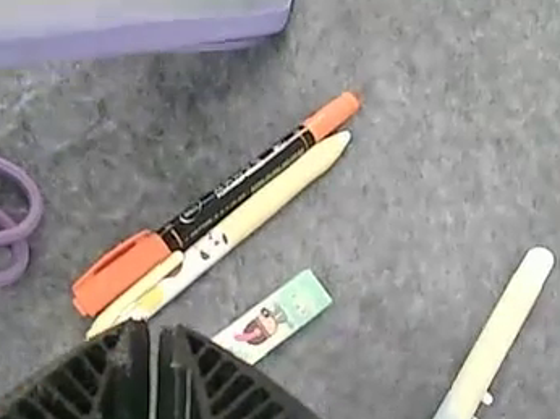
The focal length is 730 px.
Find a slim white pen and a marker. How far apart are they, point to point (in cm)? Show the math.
Slim white pen: at (470, 390), depth ≈ 29.0 cm
Marker: at (125, 264), depth ≈ 27.5 cm
Difference across the image ≈ 14.4 cm
Depth difference = 29.0 − 27.5 = 1.5 cm
Straight-line distance = √(difference across the image² + depth difference²) = √(14.4² + 1.5²) = 14.5 cm
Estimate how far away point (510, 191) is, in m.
0.32
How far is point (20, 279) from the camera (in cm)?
27.6
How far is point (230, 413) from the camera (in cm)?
10.9
